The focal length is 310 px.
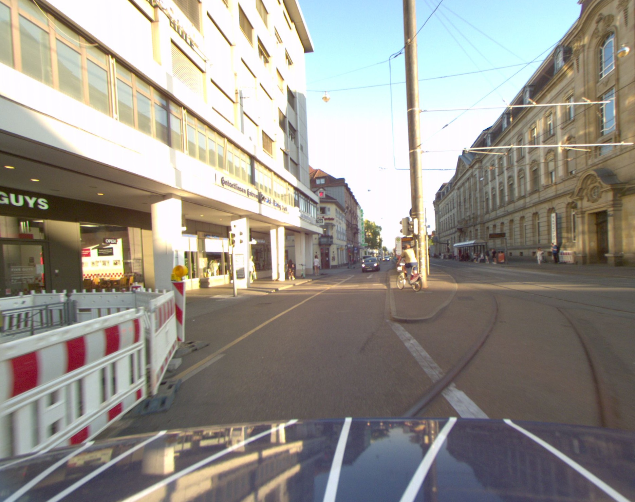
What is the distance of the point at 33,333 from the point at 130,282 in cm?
908

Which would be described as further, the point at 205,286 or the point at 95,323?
the point at 205,286

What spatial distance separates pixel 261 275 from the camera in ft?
92.7

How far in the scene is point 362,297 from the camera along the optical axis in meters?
12.1

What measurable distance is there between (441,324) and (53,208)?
1332 cm

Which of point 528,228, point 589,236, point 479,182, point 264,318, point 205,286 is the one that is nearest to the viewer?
point 264,318

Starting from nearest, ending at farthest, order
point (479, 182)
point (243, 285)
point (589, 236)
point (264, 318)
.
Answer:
point (264, 318)
point (243, 285)
point (589, 236)
point (479, 182)

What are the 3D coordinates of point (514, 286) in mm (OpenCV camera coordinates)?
(8557, 1520, 12453)

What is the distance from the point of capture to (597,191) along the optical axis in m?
20.5

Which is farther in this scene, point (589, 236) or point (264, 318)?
point (589, 236)

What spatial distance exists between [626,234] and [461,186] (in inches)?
1825

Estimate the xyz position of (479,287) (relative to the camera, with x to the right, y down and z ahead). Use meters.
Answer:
(6.93, 1.57, 12.41)

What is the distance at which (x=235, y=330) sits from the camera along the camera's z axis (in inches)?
307

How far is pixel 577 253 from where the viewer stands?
23.3 meters

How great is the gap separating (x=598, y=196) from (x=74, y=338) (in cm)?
2883

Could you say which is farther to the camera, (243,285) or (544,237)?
(544,237)

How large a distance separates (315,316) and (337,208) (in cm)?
4195

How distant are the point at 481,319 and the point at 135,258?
15.7 meters

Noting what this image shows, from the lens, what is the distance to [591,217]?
70.4 feet

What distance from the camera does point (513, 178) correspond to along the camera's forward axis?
37.1 metres

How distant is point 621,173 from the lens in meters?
18.6

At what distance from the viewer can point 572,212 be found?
25.5 m

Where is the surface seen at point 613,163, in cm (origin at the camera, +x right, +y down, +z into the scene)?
(2023, -600, 1928)
